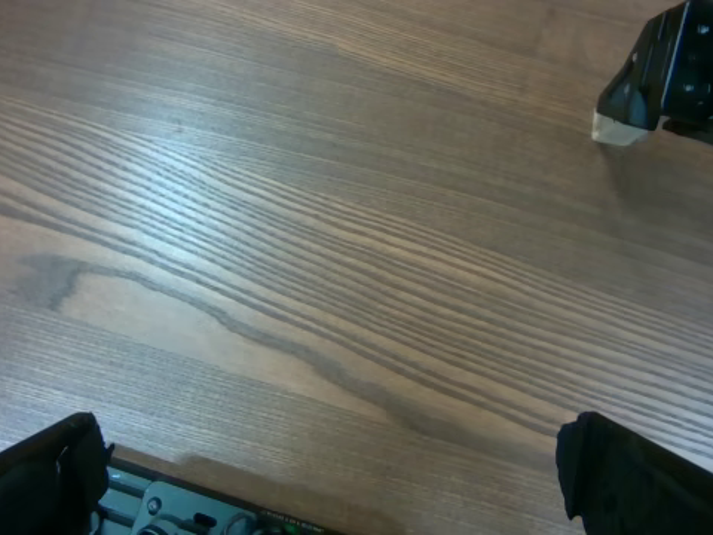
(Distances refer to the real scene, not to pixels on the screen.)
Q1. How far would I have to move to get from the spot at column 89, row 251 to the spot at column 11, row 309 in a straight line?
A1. 7.2 centimetres

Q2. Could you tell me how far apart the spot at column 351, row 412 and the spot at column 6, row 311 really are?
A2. 27.1 centimetres

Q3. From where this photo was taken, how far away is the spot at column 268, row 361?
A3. 35.7 centimetres

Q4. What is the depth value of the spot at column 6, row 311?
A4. 35.5 centimetres

